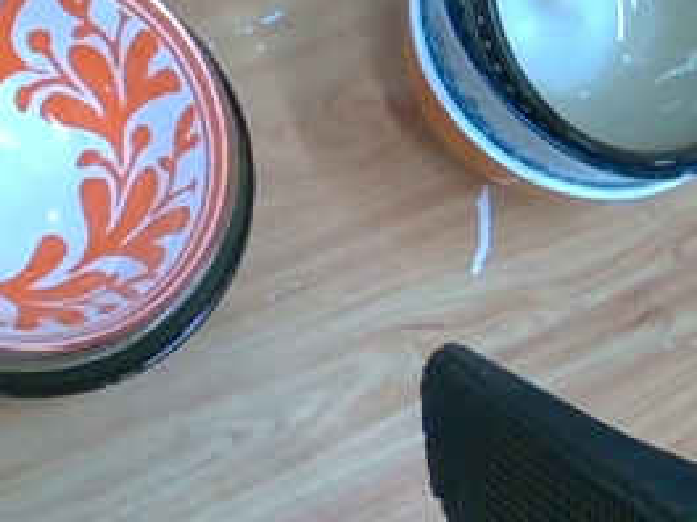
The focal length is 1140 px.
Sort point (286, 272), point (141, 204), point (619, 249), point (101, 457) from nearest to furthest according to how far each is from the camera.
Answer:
point (141, 204), point (101, 457), point (286, 272), point (619, 249)

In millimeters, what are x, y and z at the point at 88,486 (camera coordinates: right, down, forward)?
(-83, 72, 357)

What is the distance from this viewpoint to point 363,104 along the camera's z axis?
1.385 feet

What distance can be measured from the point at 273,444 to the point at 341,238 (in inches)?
2.99

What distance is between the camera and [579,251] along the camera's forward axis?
1.435 ft

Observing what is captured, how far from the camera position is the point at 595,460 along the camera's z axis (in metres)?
0.110

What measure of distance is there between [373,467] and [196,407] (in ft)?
0.205

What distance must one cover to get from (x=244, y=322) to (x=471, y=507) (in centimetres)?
25.3

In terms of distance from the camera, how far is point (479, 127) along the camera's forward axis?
36.6cm

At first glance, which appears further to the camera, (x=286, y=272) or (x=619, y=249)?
(x=619, y=249)

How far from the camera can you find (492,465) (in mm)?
133

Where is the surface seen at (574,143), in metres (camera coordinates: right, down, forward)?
(0.062, -0.034, 0.349)

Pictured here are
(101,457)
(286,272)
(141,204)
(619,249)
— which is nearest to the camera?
(141,204)

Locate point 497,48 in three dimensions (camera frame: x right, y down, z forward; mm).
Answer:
(40, -61, 340)

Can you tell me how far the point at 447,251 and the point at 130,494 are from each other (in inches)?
5.55

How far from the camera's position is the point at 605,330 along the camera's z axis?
1.422 ft

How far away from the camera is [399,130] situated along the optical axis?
425mm

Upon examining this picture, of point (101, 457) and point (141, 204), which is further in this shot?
point (101, 457)

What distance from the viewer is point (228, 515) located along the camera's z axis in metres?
0.371

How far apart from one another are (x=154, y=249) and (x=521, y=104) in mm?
113

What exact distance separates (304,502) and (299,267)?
0.258ft

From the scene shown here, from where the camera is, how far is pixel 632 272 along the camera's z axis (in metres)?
0.443
